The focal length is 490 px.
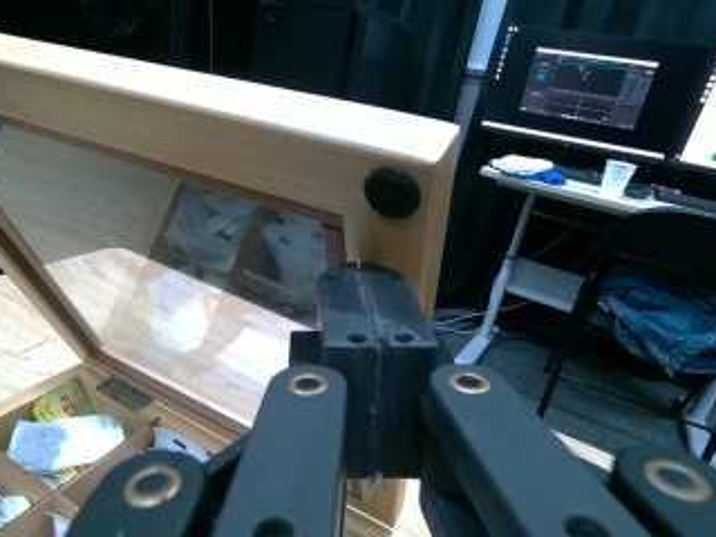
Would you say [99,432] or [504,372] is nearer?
[99,432]

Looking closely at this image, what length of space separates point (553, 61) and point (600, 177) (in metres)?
0.434

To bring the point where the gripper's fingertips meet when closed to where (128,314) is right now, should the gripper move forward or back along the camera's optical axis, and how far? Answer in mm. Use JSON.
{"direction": "forward", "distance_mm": 136}

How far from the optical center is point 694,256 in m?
1.294

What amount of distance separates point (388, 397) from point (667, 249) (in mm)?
1454

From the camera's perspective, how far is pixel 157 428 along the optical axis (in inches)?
10.96

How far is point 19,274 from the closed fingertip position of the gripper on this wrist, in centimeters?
22.1

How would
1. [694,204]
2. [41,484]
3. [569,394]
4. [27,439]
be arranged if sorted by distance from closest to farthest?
[41,484] → [27,439] → [694,204] → [569,394]

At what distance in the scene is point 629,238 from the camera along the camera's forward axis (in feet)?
4.322

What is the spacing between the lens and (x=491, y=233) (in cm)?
214.5

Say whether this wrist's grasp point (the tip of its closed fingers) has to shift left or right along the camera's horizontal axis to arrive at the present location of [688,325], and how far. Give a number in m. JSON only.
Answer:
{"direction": "right", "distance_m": 0.858}

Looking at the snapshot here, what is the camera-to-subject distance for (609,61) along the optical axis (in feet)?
5.269

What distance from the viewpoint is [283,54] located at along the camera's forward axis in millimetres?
1520

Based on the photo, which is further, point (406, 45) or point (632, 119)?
point (406, 45)

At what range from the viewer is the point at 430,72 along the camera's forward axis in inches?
80.91

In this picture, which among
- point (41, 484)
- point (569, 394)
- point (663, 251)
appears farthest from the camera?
point (569, 394)

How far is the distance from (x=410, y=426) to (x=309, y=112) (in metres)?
0.062

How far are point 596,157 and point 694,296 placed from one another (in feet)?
1.809

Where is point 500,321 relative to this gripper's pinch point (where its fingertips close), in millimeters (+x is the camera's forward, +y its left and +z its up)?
(2101, -625, -227)

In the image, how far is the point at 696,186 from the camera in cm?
160.3

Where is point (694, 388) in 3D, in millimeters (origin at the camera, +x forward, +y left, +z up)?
(1757, -1151, -411)

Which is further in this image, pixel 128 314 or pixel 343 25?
pixel 343 25

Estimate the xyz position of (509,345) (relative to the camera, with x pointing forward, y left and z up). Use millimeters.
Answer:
(2116, -634, -327)

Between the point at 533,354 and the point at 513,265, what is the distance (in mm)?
447

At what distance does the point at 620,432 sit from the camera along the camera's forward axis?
1.715m

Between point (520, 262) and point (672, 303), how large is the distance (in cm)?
63.2

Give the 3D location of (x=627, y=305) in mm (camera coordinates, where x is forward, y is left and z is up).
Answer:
(1419, -750, -103)
